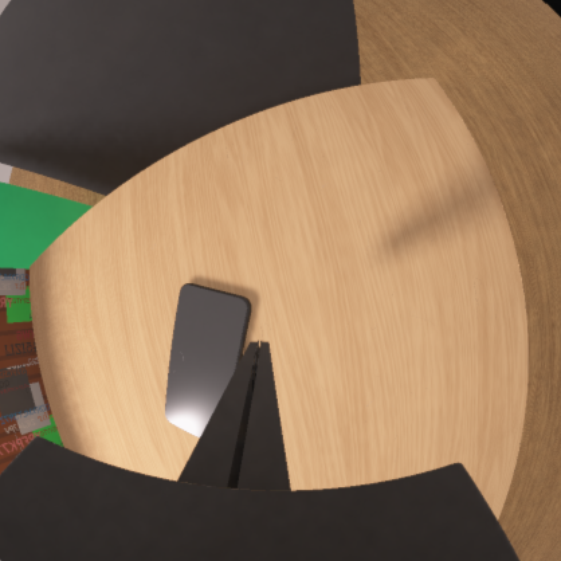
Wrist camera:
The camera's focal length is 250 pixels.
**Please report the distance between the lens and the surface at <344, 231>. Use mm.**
199 mm.

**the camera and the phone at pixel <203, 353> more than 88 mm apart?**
Yes.

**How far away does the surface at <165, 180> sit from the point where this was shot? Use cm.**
25.3 cm.

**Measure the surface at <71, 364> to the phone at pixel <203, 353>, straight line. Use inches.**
11.3 in.

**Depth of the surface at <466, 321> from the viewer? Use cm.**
16.7 cm.

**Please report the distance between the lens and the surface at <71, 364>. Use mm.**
297 mm.

